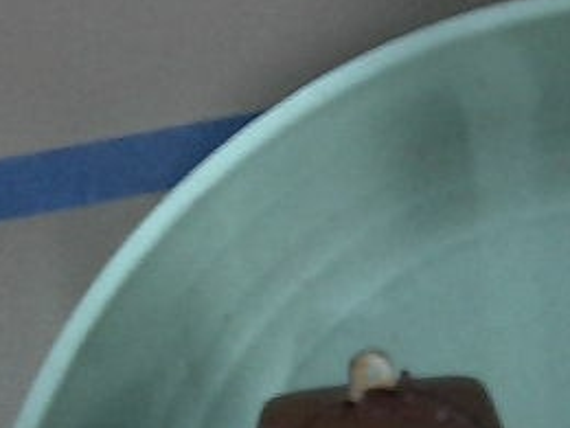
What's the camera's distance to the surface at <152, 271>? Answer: Roughly 14.3 cm
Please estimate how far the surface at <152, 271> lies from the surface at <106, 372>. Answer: Roughly 1.6 cm
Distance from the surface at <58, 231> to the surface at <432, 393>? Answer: Roughly 7.0 cm
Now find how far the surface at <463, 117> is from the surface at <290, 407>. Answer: Roughly 4.9 cm
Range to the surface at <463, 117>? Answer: Roughly 14.8 cm
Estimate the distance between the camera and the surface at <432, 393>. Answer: Roughly 13.2 cm
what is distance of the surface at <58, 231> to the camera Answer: Roughly 16.8 cm
